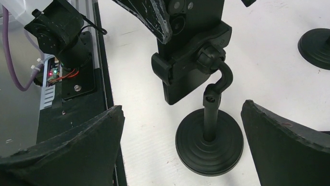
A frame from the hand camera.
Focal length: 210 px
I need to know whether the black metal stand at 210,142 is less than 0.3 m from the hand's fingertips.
Yes.
